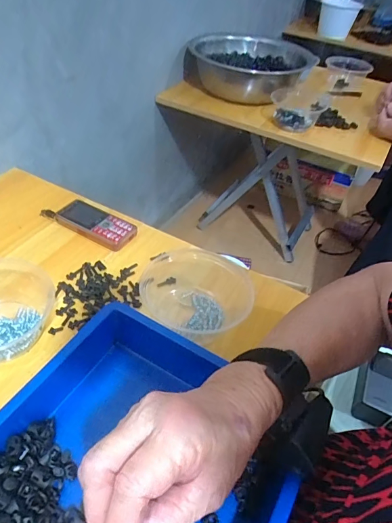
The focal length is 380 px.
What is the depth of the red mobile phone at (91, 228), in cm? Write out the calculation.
Opposite edges: (63, 207), (130, 240)
Real size across the line of sight ≈ 12.1 cm
Size in pixels = sqrt((130 - 63)^2 + (240 - 207)^2) = 75 px
Distance from the camera = focal length * real size / size in pixels = 380 * 12.1 / 75 = 61.3 cm
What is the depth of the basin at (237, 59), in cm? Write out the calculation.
Opposite edges: (185, 51), (318, 63)
Real size across the line of sight ≈ 38.0 cm
Size in pixels = sqrt((318 - 185)^2 + (63 - 51)^2) = 134 px
Distance from the camera = focal length * real size / size in pixels = 380 * 38.0 / 134 = 107.8 cm
